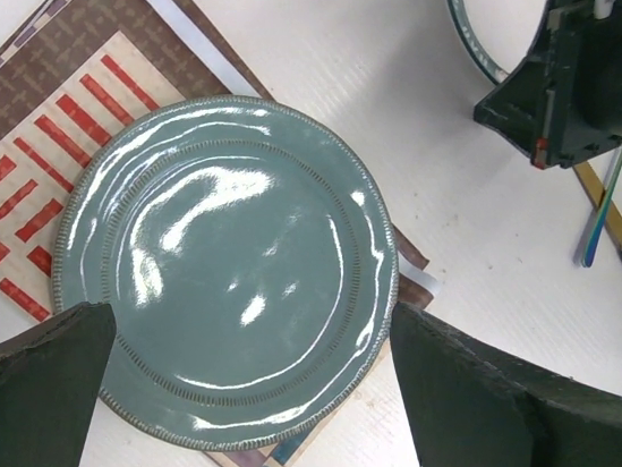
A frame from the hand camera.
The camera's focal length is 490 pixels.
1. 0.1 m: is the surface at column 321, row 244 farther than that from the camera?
yep
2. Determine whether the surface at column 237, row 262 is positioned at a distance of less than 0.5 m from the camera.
yep
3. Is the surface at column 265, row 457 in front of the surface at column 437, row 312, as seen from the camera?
yep
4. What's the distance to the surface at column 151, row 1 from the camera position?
0.305 m
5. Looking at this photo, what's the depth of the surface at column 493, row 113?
0.381 m
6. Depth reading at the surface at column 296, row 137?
0.331 m
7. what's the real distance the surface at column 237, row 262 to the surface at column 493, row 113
0.217 m
